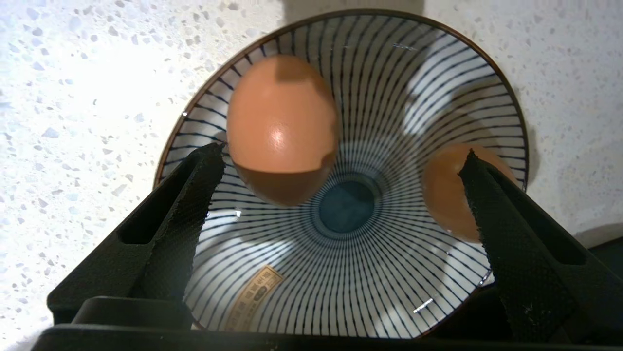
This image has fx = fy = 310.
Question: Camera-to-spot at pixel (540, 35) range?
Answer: About 16.9 cm

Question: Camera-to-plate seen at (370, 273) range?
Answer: About 18.2 cm

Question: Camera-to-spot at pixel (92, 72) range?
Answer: About 12.8 cm

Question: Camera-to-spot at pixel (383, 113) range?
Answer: About 16.0 cm

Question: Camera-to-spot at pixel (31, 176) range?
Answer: About 13.6 cm

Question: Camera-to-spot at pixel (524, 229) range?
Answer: About 8.3 cm

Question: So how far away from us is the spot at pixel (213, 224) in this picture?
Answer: About 15.2 cm

